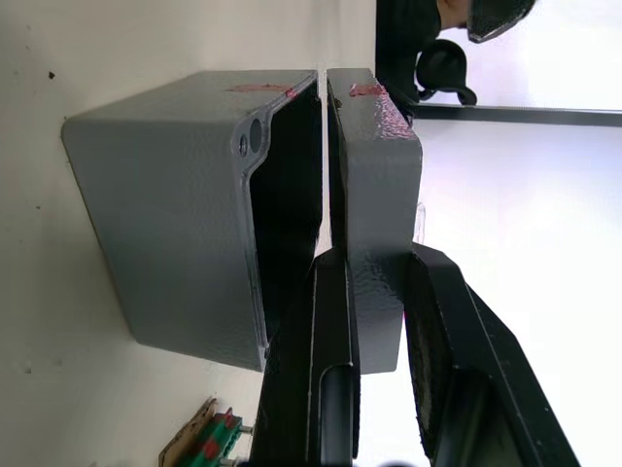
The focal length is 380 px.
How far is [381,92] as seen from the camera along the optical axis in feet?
0.37

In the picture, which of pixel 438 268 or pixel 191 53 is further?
pixel 191 53

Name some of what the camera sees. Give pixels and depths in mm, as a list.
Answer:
- lid (374,175): 77 mm

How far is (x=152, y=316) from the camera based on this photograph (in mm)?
100

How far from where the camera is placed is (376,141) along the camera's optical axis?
78 mm

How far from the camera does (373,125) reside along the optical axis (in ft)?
0.28

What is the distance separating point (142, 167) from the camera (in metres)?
0.08

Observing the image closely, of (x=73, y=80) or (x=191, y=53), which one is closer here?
(x=73, y=80)

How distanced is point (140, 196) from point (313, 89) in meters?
0.07

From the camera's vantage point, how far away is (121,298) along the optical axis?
9.8cm

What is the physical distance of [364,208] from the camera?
0.265 feet

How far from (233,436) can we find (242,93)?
0.14m

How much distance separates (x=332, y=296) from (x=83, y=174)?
0.190ft

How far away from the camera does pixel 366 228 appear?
0.08 metres

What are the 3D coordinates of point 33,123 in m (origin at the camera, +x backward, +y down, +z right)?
(-0.069, -0.020, -0.051)

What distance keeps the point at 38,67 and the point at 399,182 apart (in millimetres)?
71

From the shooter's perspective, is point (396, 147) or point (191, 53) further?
point (191, 53)

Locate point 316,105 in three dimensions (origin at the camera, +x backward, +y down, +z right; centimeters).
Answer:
(-14.1, -4.6, 0.2)
